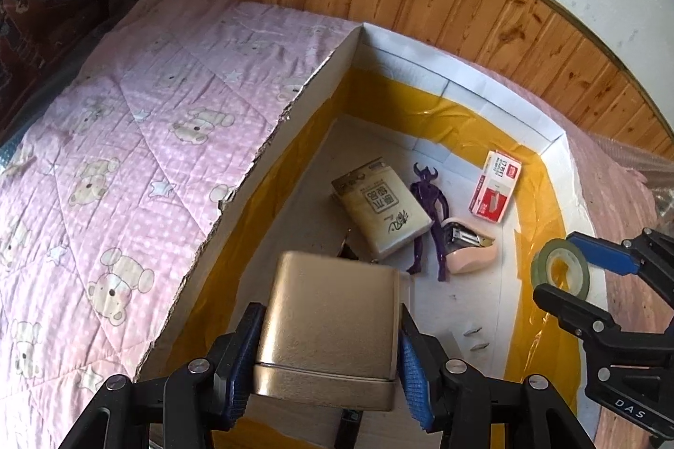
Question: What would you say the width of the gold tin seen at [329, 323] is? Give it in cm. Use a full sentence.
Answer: The width of the gold tin seen at [329, 323] is 4.2 centimetres.

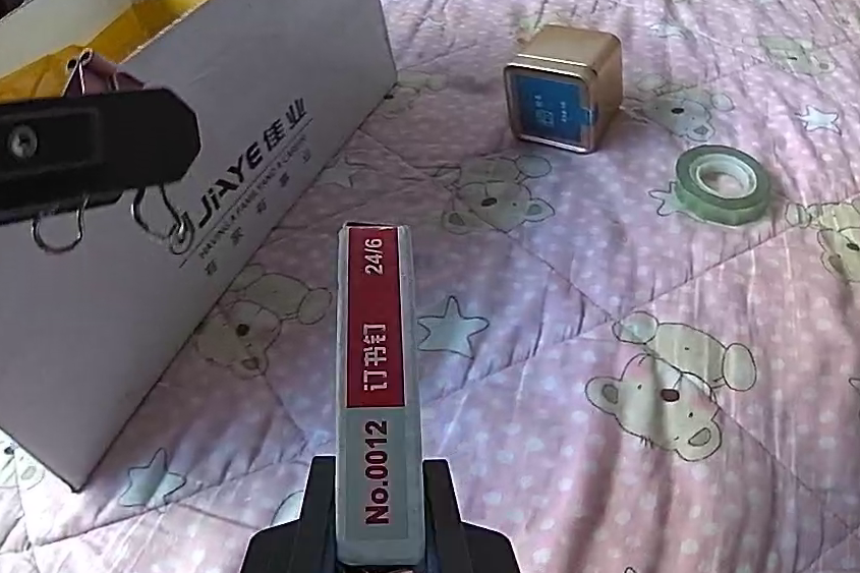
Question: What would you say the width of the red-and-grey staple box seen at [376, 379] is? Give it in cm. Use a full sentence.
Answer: The width of the red-and-grey staple box seen at [376, 379] is 1.4 centimetres.

